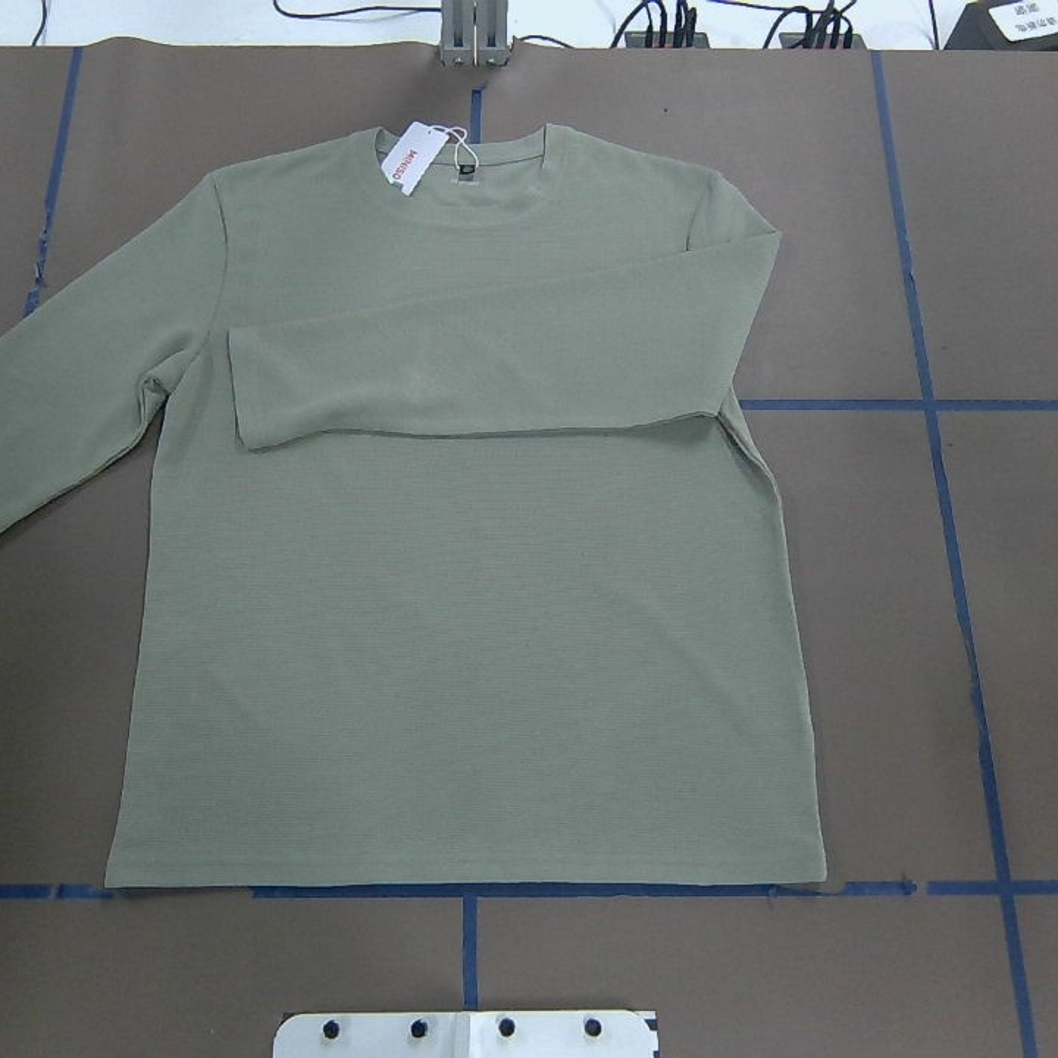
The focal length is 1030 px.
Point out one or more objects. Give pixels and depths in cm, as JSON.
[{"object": "white hang tag", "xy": [416, 150], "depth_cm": 98.4}, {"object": "aluminium frame post", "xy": [475, 33], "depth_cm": 99.0}, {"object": "white base plate", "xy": [481, 1032], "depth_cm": 70.4}]
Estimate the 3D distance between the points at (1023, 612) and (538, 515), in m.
0.401
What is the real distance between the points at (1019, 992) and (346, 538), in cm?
60.6
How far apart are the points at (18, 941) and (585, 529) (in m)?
0.524
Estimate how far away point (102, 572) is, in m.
0.838
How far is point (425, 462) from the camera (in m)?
0.876
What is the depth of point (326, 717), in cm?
79.9
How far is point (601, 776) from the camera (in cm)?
78.4
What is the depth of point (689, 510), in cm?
86.3
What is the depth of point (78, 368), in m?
0.900
